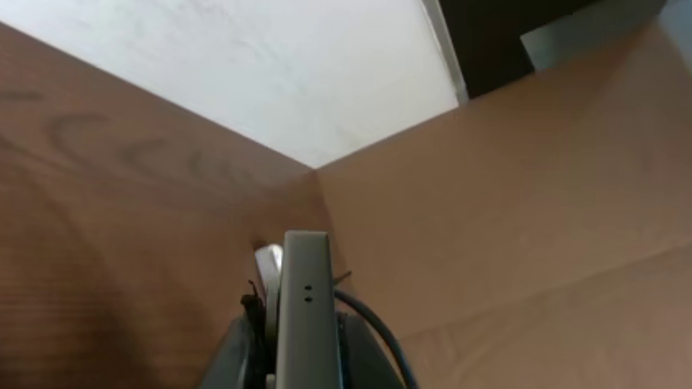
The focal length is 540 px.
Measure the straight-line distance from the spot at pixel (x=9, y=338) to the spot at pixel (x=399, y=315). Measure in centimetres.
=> 86.3cm
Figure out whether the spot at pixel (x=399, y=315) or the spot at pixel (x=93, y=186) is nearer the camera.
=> The spot at pixel (x=93, y=186)
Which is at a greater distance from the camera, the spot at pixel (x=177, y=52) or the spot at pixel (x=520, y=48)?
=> The spot at pixel (x=520, y=48)
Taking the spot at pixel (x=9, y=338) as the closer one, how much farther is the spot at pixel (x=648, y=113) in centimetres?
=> 67.1cm
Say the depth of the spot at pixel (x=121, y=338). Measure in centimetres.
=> 48.0cm
